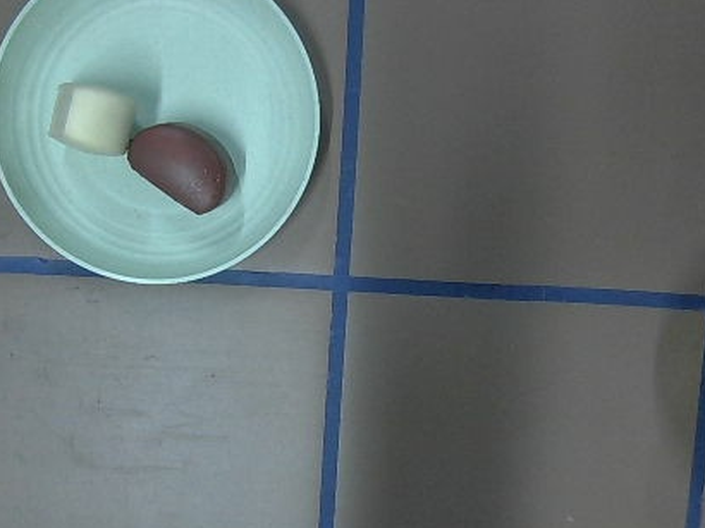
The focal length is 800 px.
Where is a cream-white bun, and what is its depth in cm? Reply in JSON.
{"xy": [93, 116], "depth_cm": 44.6}
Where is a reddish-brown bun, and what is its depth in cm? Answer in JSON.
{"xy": [181, 164], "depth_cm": 46.4}
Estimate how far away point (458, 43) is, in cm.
49.9
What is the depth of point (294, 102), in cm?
49.2
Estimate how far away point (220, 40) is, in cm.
49.6
